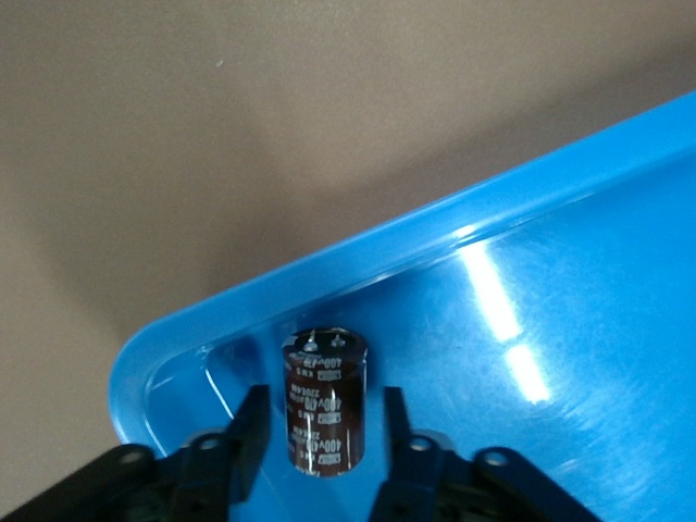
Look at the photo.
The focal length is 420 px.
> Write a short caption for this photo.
Gripper reaching for a capacitor in a blue tray
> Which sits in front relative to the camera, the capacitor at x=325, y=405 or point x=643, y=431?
The capacitor at x=325, y=405 is the nearer one.
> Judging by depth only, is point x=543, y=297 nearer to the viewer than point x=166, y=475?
no
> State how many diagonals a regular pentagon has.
A regular pentagon has five diagonals.
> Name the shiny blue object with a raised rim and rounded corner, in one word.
Tray
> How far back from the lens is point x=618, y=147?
Maybe 11.4 centimeters.
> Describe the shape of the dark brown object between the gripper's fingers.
An upright cylinder
